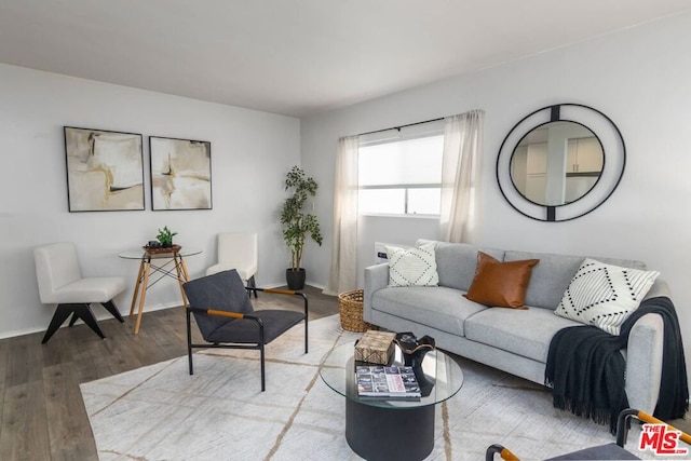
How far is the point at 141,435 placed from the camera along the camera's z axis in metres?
2.02

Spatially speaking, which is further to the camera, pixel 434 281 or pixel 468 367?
pixel 434 281

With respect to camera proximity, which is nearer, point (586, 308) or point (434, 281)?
point (586, 308)

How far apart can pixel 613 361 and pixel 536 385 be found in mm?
719

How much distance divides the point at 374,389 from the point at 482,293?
4.77 ft

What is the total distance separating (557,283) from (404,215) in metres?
1.88

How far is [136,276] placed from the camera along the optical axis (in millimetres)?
4211

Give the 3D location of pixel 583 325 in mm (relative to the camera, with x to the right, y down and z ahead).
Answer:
(1490, 595, 2307)

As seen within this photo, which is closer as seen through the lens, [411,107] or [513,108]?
[513,108]

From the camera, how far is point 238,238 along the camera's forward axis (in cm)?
473

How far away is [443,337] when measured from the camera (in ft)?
9.16

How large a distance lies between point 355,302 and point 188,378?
61.2 inches

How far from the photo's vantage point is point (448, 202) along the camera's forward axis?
3.72m

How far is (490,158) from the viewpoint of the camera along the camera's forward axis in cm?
341

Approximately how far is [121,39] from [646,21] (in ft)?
12.3

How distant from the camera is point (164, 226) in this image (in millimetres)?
4371

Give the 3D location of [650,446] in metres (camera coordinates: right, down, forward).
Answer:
(1.47, 1.04, 1.77)

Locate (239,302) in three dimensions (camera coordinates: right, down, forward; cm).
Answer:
(-86, 58, 297)

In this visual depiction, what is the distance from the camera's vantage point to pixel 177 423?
83.7 inches

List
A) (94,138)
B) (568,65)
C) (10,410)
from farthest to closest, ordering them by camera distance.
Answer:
1. (94,138)
2. (568,65)
3. (10,410)

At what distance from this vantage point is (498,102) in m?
3.33

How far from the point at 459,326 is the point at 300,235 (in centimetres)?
298

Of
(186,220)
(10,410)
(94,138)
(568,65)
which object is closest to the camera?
(10,410)
